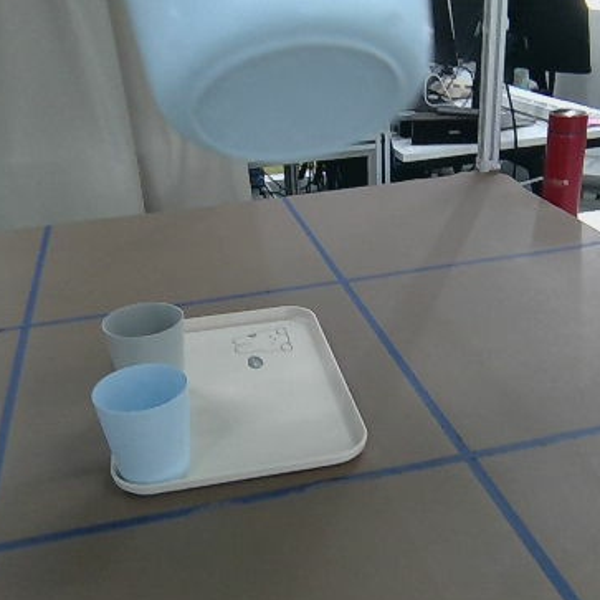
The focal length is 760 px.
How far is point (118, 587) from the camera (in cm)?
53.9
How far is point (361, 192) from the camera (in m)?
1.353
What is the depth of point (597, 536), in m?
0.559
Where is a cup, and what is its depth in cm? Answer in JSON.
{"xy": [129, 405], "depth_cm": 64.9}
